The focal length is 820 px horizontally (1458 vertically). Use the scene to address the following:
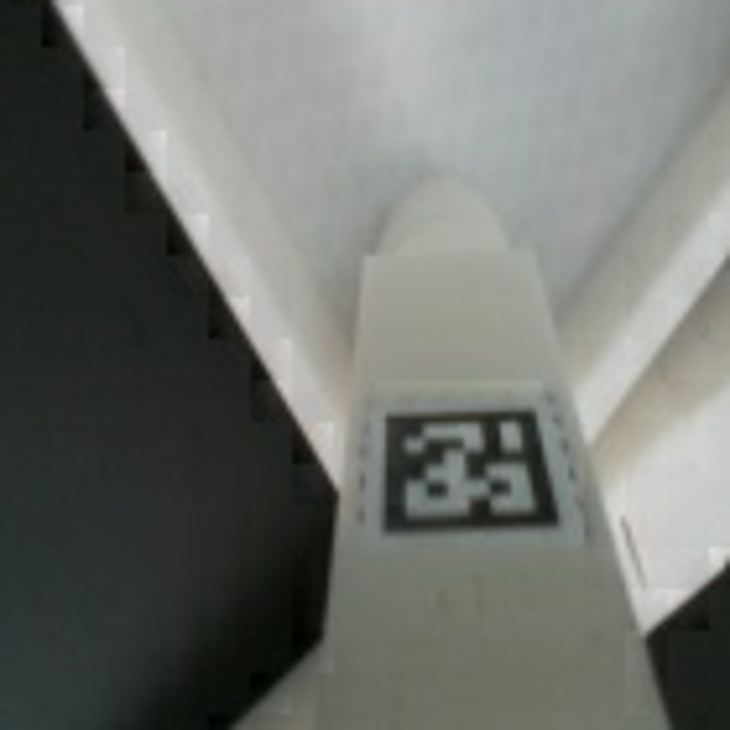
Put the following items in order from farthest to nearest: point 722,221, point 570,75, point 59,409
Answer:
1. point 59,409
2. point 570,75
3. point 722,221

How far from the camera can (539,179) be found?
176mm

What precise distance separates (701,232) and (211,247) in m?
0.09

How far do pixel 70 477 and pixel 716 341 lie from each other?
0.14 metres

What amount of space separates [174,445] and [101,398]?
0.02 meters

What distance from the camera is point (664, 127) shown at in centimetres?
17.2

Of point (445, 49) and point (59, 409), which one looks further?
point (59, 409)

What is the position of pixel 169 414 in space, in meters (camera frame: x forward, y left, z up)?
(0.192, 0.045, -0.006)

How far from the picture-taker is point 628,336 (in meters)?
0.15

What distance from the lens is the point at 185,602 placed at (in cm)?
20.1

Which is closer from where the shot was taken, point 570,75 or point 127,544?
point 570,75

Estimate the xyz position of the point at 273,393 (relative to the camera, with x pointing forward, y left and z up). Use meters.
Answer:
(0.190, 0.021, -0.004)

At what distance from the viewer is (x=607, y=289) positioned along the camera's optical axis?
16.7 centimetres

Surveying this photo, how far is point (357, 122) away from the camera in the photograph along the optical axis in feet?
0.58

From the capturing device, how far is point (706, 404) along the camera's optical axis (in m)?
0.15

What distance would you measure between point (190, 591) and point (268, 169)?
0.204 ft

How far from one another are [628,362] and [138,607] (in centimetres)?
12.0

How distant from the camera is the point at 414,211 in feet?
0.56

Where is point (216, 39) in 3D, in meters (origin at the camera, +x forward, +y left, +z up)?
(0.175, 0.031, 0.038)

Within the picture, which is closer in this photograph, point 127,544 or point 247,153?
point 247,153

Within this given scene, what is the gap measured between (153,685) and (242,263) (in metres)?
0.08

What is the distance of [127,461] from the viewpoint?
195 millimetres

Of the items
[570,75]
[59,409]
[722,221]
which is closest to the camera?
[722,221]
